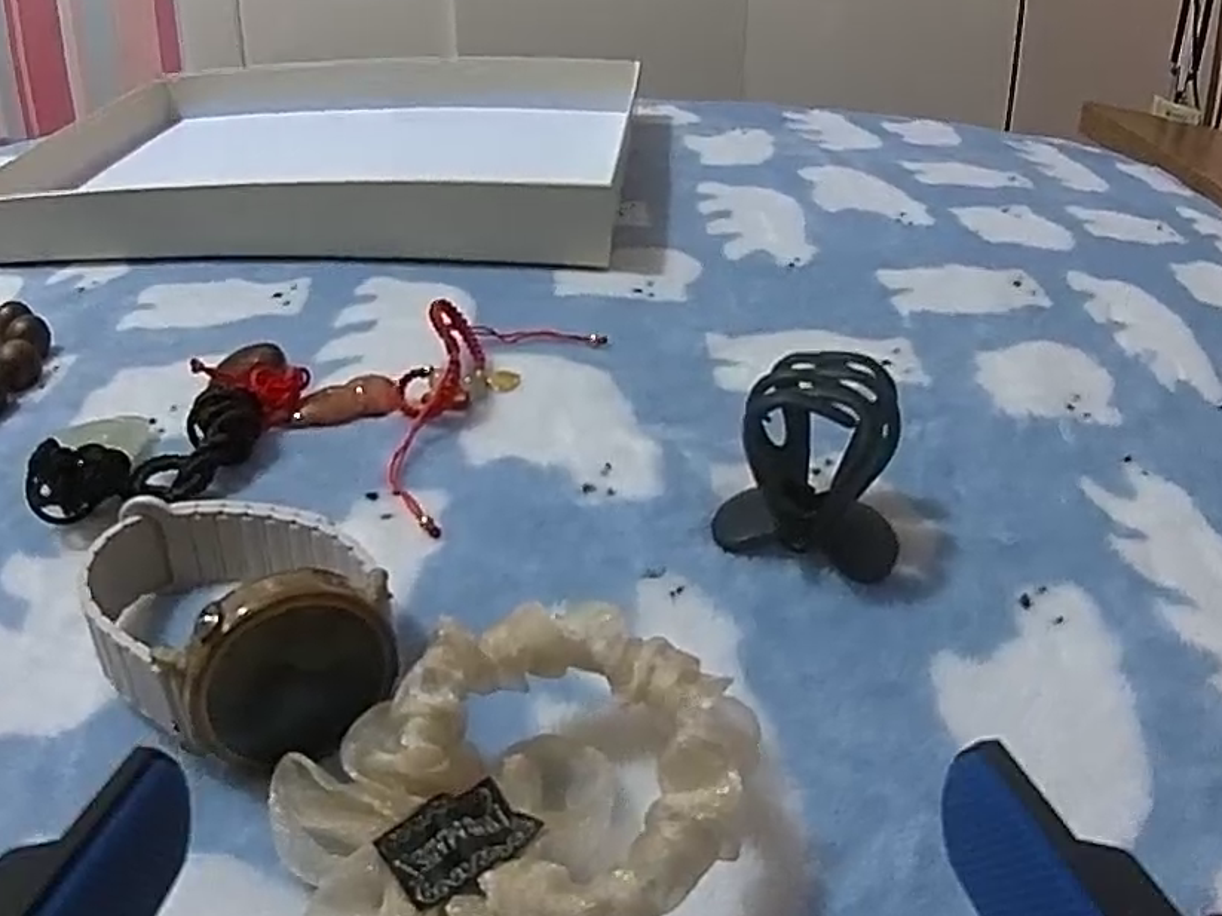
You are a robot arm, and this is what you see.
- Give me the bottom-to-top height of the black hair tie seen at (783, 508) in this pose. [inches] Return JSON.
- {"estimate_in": 1.6}
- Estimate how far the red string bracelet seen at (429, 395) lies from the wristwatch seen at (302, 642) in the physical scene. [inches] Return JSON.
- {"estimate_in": 4.7}
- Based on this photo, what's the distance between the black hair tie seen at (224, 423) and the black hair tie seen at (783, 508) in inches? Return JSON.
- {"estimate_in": 6.0}
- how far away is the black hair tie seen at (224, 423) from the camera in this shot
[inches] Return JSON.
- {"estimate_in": 9.6}
